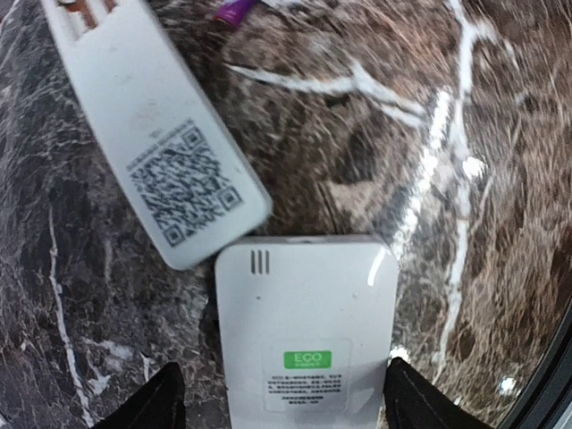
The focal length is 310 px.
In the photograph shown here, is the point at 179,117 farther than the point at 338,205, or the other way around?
the point at 338,205

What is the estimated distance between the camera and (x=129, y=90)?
0.080 m

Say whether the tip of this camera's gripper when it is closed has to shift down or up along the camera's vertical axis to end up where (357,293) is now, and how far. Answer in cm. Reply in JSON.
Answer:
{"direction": "up", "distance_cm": 3.2}

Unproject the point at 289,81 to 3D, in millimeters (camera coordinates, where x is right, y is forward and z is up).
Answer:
(4, 98, 46)

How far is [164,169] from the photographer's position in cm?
8.2

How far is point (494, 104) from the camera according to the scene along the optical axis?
93mm

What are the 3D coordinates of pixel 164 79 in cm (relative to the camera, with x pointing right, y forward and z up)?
(-3.3, 7.9, 3.9)

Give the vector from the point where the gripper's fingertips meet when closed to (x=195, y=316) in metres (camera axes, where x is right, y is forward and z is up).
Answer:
(-0.034, 0.016, 0.016)

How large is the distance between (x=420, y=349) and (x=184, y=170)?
0.350ft

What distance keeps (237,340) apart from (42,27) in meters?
0.170

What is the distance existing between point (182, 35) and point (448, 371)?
0.171 m

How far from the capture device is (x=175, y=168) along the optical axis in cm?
8.2

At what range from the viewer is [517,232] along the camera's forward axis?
0.317ft

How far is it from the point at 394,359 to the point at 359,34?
11.2cm

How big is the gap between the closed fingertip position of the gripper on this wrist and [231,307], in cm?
3.2

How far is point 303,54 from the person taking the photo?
96 millimetres

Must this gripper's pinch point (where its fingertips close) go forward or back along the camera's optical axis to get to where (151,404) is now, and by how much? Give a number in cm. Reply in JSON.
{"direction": "back", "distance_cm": 2.6}

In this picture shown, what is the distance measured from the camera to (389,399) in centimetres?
8.6

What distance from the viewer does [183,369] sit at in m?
0.112

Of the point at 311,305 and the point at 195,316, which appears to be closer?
the point at 311,305

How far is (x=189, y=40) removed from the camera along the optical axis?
98 mm

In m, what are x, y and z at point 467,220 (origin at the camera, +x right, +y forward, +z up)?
(0.070, 0.098, -0.002)

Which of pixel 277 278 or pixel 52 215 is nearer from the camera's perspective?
pixel 277 278

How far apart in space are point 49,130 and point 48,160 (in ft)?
0.043

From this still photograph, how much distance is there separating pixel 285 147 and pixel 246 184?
0.026 metres
